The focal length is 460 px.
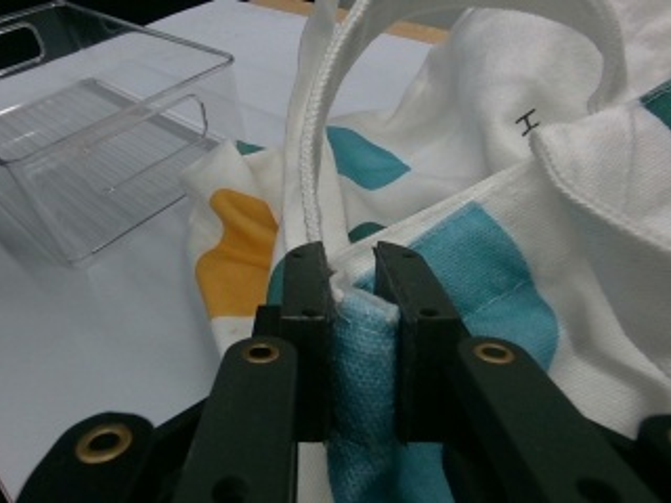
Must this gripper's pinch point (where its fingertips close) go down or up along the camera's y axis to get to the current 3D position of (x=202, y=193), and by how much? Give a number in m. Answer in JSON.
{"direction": "up", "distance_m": 0.040}

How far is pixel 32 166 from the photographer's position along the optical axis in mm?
222

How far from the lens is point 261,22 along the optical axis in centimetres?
56.9

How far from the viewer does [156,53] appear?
1.185 ft

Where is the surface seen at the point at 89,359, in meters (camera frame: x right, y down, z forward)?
(-0.126, 0.055, 0.225)

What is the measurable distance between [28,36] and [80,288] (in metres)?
0.309

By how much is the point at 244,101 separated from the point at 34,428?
311 mm

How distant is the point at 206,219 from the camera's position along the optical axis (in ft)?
0.851

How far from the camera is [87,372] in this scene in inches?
8.65

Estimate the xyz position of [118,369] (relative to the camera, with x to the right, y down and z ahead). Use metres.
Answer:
(-0.108, 0.059, 0.221)

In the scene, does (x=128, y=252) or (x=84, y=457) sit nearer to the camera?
(x=84, y=457)

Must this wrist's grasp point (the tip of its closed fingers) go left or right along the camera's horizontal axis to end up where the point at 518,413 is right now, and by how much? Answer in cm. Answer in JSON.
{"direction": "right", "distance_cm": 2.0}

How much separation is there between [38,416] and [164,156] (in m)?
0.211

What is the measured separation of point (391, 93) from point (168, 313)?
0.282m

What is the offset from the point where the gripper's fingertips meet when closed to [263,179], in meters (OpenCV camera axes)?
(-0.044, -0.048, 0.146)

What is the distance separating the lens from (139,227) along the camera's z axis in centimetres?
29.3

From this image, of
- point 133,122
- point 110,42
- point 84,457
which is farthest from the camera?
point 110,42

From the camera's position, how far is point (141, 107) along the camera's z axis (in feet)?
0.841

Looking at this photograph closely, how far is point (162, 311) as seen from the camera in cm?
24.5

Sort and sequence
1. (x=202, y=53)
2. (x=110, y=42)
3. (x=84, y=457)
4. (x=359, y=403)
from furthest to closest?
(x=110, y=42) → (x=202, y=53) → (x=359, y=403) → (x=84, y=457)

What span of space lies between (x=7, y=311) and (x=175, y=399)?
4.89 inches

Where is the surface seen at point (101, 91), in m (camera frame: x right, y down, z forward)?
(-0.236, -0.162, 0.444)

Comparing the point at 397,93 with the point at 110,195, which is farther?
the point at 397,93

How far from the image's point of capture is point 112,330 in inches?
9.34

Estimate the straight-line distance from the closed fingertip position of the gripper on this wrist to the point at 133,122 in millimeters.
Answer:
205

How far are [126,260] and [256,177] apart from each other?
3.81 inches

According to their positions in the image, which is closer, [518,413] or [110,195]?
[518,413]
